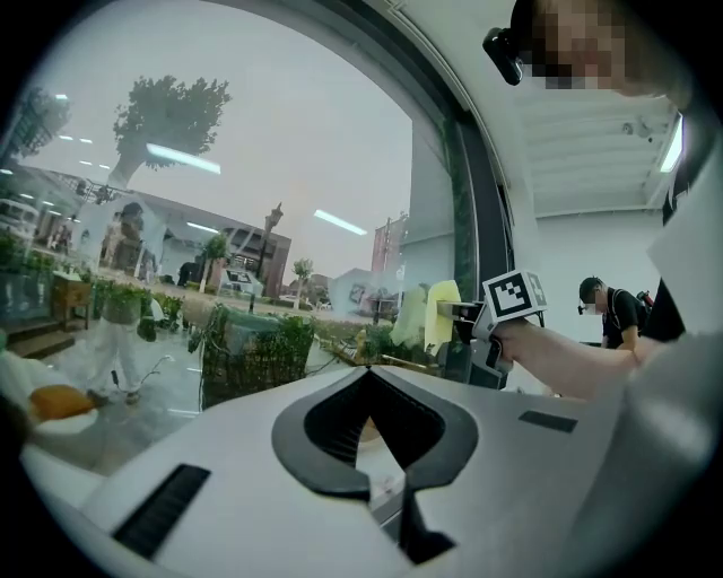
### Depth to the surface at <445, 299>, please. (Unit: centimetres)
Depth: 33.3 centimetres.

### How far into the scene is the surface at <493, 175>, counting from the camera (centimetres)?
Close to 64.7 centimetres.

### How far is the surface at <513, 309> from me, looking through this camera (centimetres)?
It's roughly 18.4 centimetres from the lens.

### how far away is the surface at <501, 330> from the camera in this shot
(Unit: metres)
About 0.206 metres from the camera.

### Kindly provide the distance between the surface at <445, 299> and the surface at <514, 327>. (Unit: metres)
It's about 0.150 metres.

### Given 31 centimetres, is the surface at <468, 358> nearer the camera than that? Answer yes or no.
no

